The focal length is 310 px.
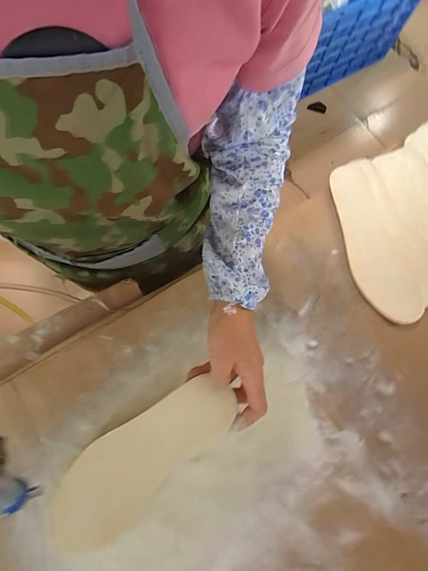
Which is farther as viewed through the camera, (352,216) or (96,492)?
(352,216)

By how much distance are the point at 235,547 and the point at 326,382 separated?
0.225 metres

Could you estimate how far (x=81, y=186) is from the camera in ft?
0.738

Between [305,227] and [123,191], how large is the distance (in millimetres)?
364

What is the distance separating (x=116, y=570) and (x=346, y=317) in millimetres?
439

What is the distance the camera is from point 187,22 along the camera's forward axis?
0.159 m

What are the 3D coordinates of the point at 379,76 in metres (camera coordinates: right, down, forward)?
(0.818, -1.038, 1.516)

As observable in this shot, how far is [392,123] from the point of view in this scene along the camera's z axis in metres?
1.468

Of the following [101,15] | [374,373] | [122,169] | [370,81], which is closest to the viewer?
[101,15]

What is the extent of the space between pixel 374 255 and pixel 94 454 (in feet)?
1.615

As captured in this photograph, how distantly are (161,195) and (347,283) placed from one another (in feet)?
1.175

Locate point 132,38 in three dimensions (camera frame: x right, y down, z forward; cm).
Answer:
(-4.2, -12.8, 15.6)

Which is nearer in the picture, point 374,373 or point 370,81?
point 374,373

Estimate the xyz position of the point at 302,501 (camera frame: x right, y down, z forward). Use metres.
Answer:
(0.105, 0.256, 0.387)

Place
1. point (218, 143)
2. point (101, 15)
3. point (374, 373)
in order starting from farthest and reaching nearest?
point (374, 373)
point (218, 143)
point (101, 15)

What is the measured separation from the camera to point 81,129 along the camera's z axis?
190 millimetres

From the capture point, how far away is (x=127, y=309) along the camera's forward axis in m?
0.446

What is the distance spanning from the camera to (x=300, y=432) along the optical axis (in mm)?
409

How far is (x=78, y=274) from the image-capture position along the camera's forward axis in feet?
1.593

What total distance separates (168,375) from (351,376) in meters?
0.266

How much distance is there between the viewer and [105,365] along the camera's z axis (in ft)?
1.362

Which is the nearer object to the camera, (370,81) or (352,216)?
(352,216)

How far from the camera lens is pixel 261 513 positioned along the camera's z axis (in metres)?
0.388
